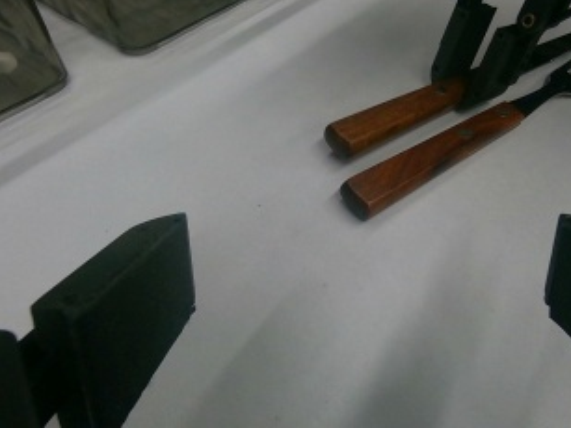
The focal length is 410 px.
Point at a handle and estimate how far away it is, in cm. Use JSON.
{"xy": [391, 179], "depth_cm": 15.8}
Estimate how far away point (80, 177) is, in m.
0.152
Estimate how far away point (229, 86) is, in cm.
19.1
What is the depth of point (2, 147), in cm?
15.6
